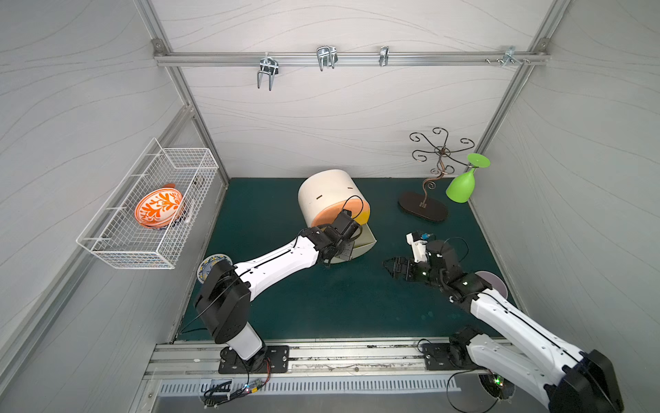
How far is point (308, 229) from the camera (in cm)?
63.0
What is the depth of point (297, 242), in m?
0.563
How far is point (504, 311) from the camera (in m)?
0.518
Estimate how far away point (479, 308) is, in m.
0.545
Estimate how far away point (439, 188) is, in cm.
96.6
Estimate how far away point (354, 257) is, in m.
0.930
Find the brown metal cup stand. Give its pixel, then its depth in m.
(424, 207), 1.114 m
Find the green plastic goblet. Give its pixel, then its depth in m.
(459, 190), 0.894 m
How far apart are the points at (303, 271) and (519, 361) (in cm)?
50.3
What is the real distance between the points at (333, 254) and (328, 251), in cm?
3.7
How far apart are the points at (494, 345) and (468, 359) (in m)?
0.083
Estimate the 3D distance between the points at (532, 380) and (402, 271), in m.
0.336
